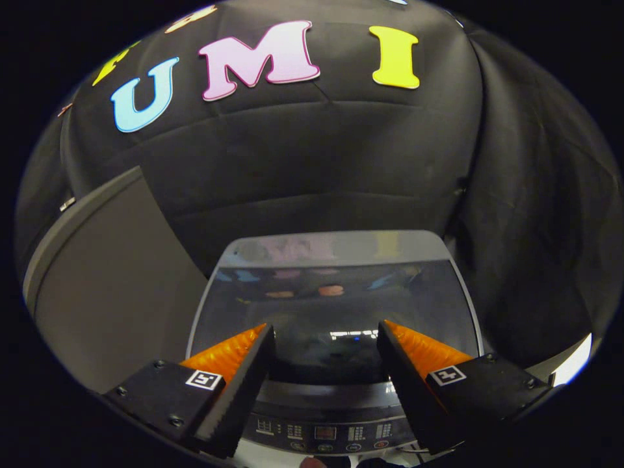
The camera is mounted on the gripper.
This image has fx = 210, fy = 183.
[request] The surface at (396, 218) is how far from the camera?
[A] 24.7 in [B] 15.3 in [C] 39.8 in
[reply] A
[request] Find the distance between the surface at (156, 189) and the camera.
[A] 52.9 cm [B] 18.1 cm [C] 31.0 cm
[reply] A
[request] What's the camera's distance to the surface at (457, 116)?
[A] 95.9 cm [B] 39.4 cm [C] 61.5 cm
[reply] B
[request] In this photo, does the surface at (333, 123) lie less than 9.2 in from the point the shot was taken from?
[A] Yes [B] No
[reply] B
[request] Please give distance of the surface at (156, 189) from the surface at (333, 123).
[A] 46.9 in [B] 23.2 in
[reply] B
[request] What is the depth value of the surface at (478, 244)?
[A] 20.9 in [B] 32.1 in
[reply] A
